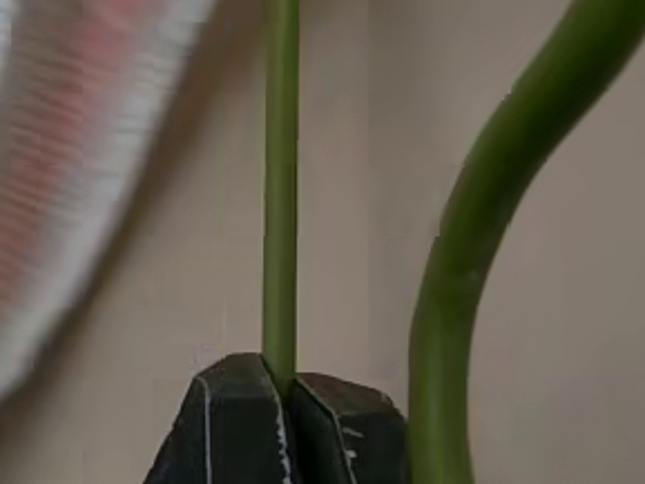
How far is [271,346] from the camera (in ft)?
0.300

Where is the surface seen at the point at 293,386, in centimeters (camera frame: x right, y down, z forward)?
(-0.3, 1.4, 8.4)

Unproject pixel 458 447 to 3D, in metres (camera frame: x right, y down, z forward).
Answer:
(0.009, 0.014, 0.060)

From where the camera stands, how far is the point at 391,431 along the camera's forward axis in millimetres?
71

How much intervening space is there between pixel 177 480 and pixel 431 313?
2.5cm

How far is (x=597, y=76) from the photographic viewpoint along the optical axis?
62 mm

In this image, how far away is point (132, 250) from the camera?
0.550 feet

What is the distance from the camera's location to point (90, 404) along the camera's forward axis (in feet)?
0.530

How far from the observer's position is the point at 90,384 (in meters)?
0.162

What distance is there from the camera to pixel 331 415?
0.239ft

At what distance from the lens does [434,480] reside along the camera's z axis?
0.195ft
